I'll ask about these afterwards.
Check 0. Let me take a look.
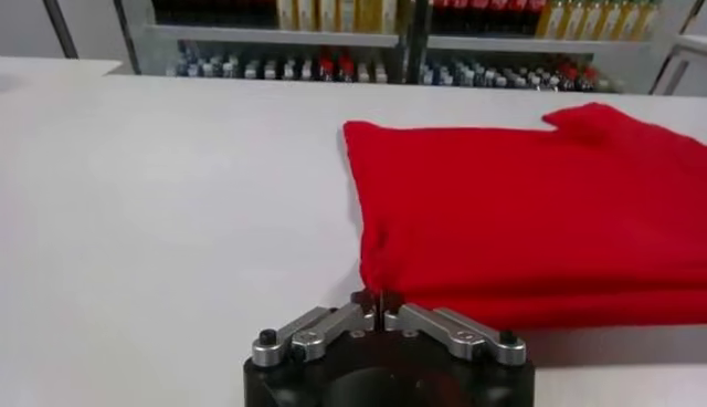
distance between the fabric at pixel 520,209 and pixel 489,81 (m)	1.262
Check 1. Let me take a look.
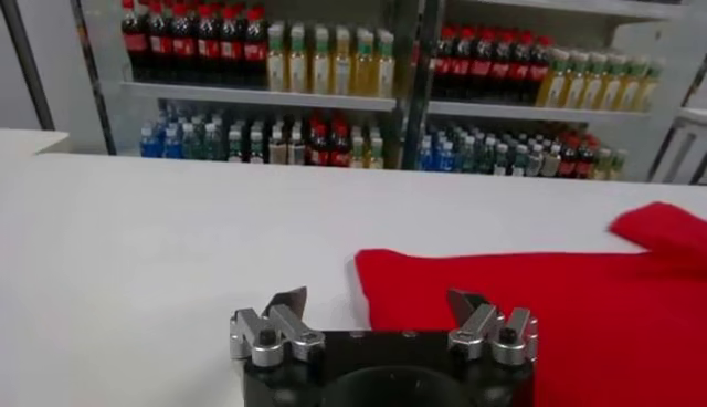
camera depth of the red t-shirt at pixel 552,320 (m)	0.290
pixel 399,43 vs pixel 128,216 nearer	pixel 128,216
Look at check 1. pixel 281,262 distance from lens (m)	0.325
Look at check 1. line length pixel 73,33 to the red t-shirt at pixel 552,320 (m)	2.117
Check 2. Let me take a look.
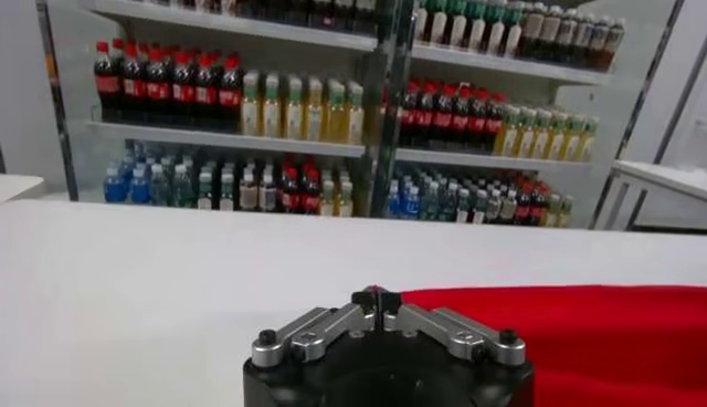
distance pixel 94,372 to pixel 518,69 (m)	1.482
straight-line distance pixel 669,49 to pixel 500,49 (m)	1.444
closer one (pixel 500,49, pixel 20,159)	pixel 500,49
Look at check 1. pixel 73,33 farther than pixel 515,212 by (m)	1.169
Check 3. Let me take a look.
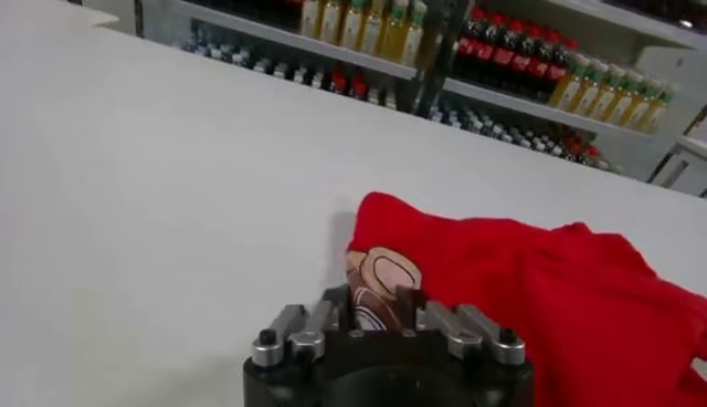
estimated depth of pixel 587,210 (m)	0.470
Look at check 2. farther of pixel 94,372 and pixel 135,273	pixel 135,273
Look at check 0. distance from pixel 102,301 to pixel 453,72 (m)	1.532
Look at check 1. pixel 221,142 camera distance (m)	1.255
